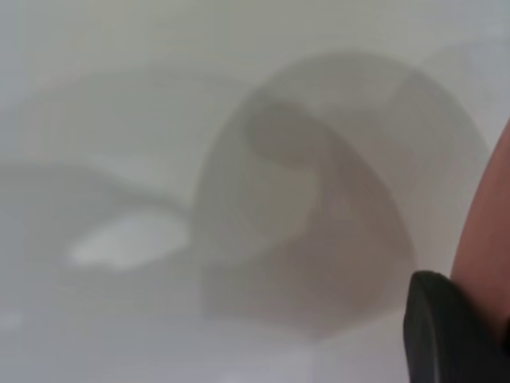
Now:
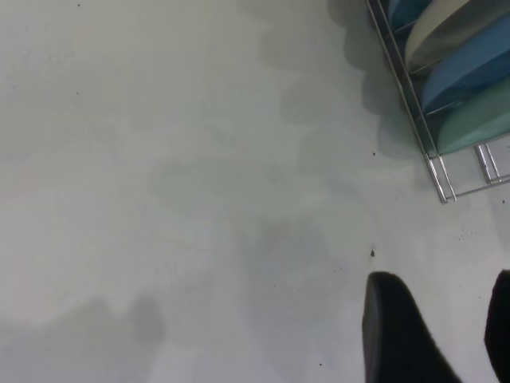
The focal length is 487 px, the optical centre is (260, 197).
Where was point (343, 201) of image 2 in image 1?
out of view
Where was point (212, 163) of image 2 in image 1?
[425, 76]
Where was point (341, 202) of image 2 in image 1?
out of view
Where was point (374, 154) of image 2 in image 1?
out of view
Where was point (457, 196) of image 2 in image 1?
out of view
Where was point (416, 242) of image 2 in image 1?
out of view
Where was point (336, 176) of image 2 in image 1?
out of view
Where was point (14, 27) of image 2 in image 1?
out of view
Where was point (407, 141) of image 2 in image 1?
out of view
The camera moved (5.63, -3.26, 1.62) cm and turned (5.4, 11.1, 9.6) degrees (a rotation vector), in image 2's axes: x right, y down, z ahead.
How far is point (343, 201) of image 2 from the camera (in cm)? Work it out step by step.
Same point in image 1: out of view, so can't triangulate
Estimated depth ≈ 34.6 cm
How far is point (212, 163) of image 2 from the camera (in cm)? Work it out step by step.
Same point in image 1: (425, 76)
Lens distortion: small
Corrected for the turn = (425, 76) rotated by (-5.4, -11.1, -9.6) degrees = (306, 111)
Shift in x = 306 - 212 = 94 px
Pixels from centre = 306 - 260 = 46 px
Depth = (focal length · move right - pixels from centre · move ahead) / shift = (487 · 5.63 - 46 · 1.62) / 94 = (2741.81 - 74.52) / 94 = 2667.29 / 94 = 28.4 cm
